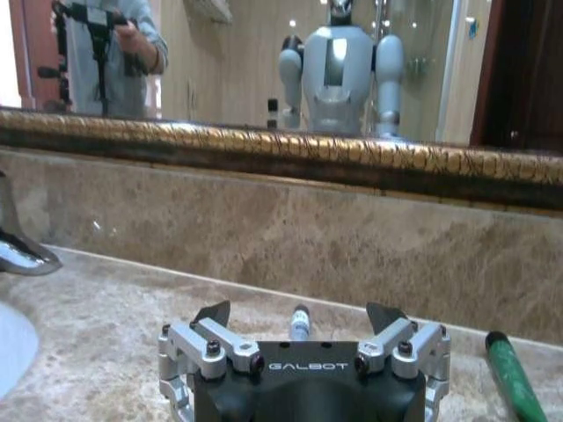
<question>Need depth of the tube at (x=299, y=322) from the camera. I need it in cm. Digits only.</question>
<answer>34.0</answer>
<question>Could you estimate how far the spot at pixel (x=142, y=167) is from the camera? I need it in cm. Digits only.</question>
<answer>45.4</answer>
<question>Compute the depth of the green bottle at (x=512, y=375) in camera coordinates. I need it in cm. Digits only.</question>
<answer>28.3</answer>
<question>From this vantage point, how far off is the spot at pixel (x=427, y=189)? I need it in cm. Digits only.</question>
<answer>36.5</answer>
<question>Would you say the spot at pixel (x=281, y=301) or the spot at pixel (x=518, y=128) is farther from the camera?</question>
<answer>spot at pixel (x=518, y=128)</answer>
<question>Is the camera closer to the spot at pixel (x=256, y=83) than to the spot at pixel (x=515, y=177)?</question>
<answer>no</answer>
